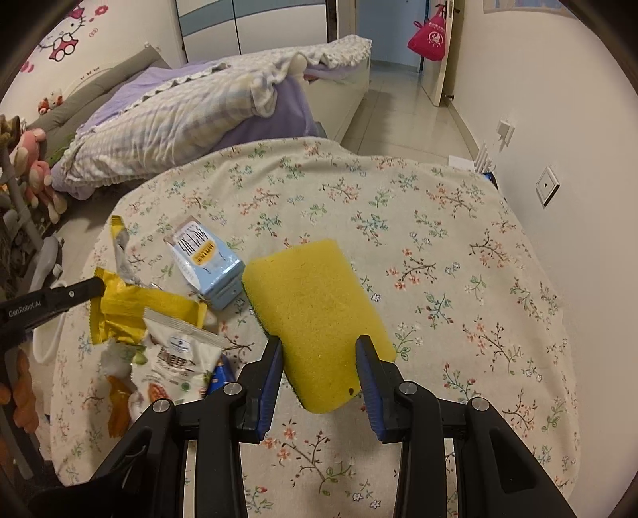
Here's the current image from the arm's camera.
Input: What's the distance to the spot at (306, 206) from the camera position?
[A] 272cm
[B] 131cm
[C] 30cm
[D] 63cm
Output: C
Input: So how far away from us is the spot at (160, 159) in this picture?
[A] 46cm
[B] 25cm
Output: A
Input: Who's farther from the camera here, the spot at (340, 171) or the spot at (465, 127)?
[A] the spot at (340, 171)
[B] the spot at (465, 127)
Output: B
